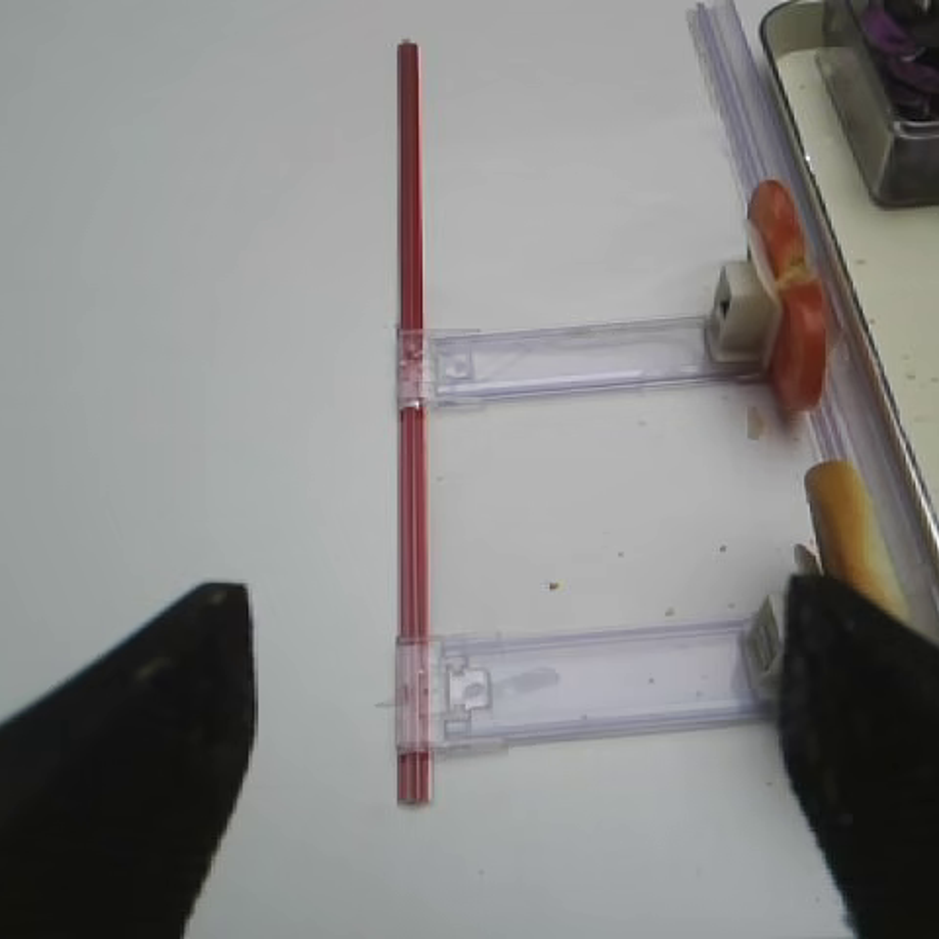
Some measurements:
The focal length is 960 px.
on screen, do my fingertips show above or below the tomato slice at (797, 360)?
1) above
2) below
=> 2
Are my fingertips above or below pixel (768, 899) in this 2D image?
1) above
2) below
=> 1
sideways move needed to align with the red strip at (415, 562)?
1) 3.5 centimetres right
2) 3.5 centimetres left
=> 2
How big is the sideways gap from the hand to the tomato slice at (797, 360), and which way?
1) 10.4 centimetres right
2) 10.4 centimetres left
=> 1
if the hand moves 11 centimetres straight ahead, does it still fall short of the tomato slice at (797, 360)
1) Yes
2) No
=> 1
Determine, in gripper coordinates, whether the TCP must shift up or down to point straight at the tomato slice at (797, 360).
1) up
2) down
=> 2
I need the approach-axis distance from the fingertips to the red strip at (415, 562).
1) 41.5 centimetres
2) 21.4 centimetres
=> 2
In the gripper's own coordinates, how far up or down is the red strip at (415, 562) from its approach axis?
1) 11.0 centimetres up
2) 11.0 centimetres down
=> 2
